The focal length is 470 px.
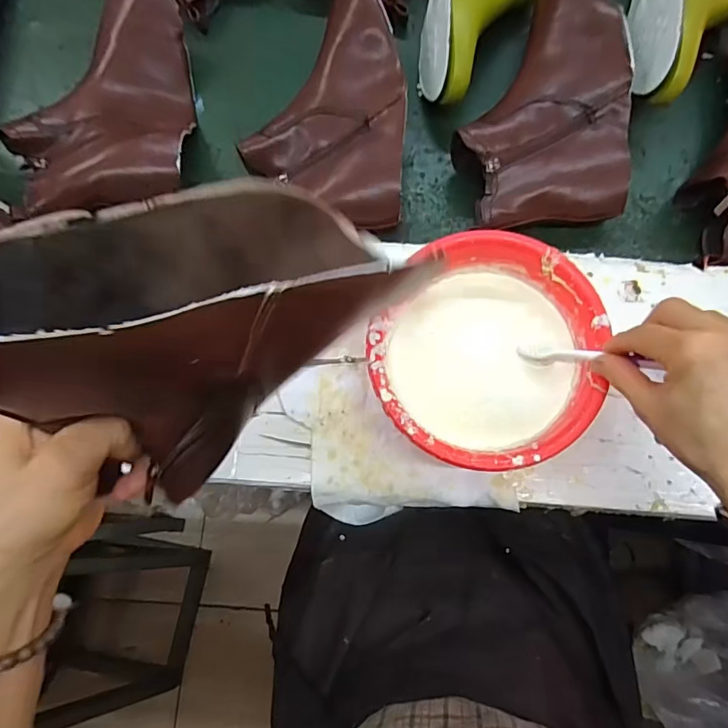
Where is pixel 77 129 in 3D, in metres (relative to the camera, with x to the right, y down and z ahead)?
(-0.289, -0.235, 0.524)

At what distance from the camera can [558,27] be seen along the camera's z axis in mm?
505

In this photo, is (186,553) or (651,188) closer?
(651,188)

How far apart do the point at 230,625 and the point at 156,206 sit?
1.134 m

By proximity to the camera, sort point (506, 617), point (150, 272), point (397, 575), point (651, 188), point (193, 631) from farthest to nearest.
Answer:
point (193, 631), point (651, 188), point (397, 575), point (506, 617), point (150, 272)

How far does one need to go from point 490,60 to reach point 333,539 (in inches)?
23.67

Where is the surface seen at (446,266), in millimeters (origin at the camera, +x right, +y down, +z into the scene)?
(73, -82, 416)

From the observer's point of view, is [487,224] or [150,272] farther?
[487,224]

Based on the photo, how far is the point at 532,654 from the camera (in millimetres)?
376

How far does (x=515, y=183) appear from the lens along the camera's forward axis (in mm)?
480

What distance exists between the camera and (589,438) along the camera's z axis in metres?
0.423

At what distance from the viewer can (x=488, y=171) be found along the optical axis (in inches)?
18.96

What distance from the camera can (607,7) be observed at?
476 millimetres

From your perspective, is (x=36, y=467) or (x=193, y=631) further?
(x=193, y=631)

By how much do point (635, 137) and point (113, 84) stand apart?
1.854ft

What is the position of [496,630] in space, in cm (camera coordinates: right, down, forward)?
(12.1, 24.2, 40.5)

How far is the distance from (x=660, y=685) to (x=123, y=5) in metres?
1.086

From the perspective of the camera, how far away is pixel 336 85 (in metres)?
0.507

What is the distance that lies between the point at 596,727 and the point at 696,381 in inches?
11.53

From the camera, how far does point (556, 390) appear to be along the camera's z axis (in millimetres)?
396

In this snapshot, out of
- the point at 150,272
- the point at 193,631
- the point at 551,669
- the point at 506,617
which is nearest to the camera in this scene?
the point at 150,272

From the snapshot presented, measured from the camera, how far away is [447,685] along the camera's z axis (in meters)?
0.369

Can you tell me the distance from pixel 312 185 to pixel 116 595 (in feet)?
3.599
